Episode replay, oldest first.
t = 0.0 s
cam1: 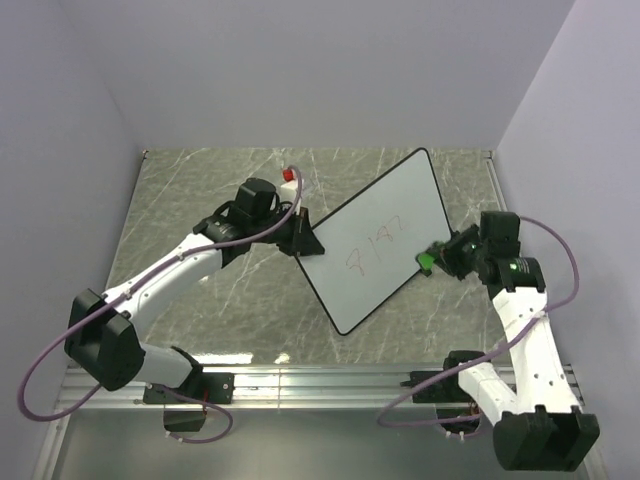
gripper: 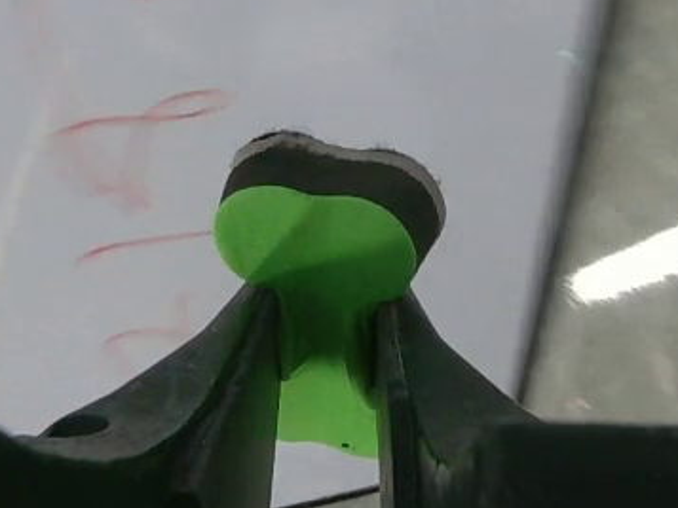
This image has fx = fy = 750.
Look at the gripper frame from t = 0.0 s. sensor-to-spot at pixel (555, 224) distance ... 0.32 metres
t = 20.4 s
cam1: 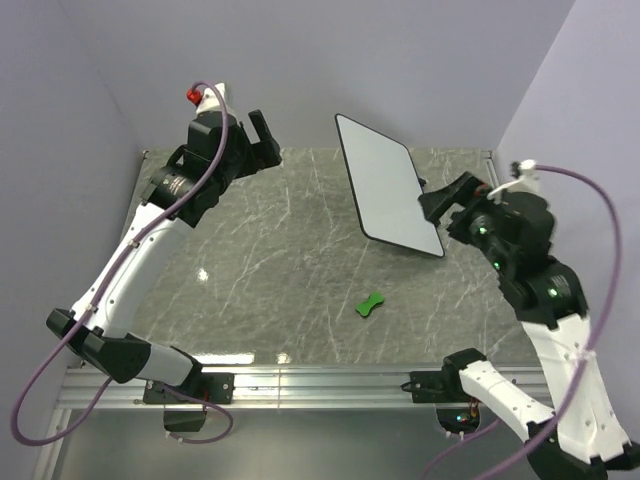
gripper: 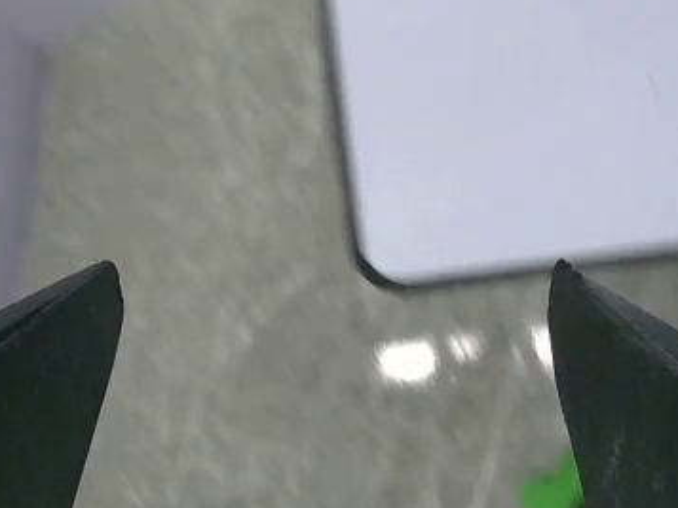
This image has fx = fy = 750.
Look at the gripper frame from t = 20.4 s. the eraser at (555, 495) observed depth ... 0.46 metres
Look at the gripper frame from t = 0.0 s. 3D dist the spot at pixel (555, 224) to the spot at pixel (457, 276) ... 0.07 metres
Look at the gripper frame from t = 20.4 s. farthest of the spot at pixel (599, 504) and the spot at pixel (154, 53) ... The spot at pixel (154, 53)
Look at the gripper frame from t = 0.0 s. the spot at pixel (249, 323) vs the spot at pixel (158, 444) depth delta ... 0.04 metres
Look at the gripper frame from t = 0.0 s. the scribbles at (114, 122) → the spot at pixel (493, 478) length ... 0.27 metres
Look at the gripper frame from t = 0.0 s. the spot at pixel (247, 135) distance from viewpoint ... 0.28 metres
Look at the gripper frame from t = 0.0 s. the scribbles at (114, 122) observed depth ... 0.28 metres
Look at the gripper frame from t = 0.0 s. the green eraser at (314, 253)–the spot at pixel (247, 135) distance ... 0.17 metres
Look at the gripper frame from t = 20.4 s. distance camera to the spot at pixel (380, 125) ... 0.39 metres
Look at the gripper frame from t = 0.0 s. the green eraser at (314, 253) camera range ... 0.12 metres
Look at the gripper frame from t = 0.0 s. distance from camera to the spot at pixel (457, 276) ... 0.37 metres
